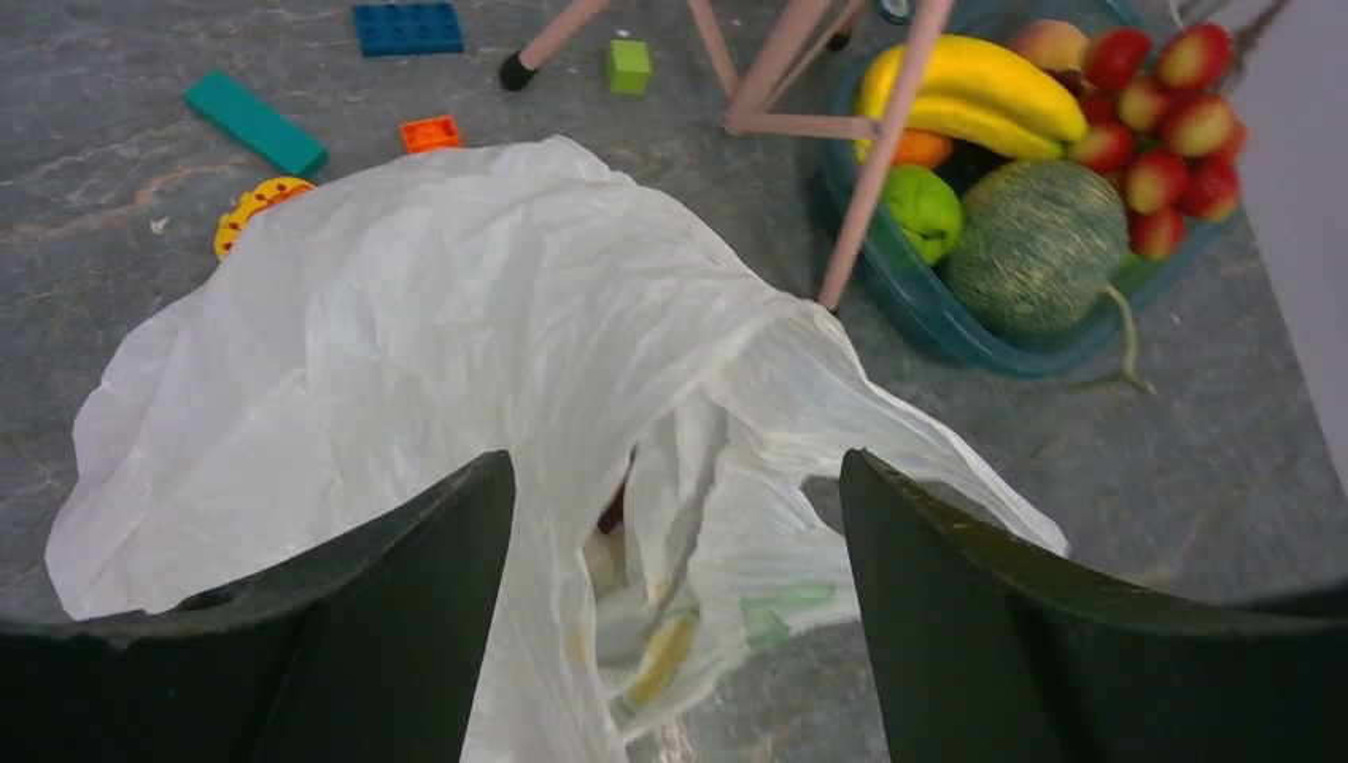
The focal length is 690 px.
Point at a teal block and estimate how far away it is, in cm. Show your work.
Position in the image: (216, 96)
Edge pixels: (196, 83), (317, 169)
Apparent size = √((317 − 196)² + (169 − 83)²) = 148 px
Physical size ≈ 8.1 cm
Distance = focal length × physical size / apparent size = 690 × 8.1 / 148 = 37.8 cm
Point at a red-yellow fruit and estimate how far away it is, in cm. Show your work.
Position in the image: (1158, 174)
Edge pixels: (1124, 182), (1186, 182)
Apparent size = 1186 − 1124 = 62 px
Physical size ≈ 3.8 cm
Distance = focal length × physical size / apparent size = 690 × 3.8 / 62 = 42.3 cm
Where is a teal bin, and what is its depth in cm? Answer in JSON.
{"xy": [933, 321], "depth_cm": 42.9}
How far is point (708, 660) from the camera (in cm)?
33.2
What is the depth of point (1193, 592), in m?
0.532
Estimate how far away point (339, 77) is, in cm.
42.7
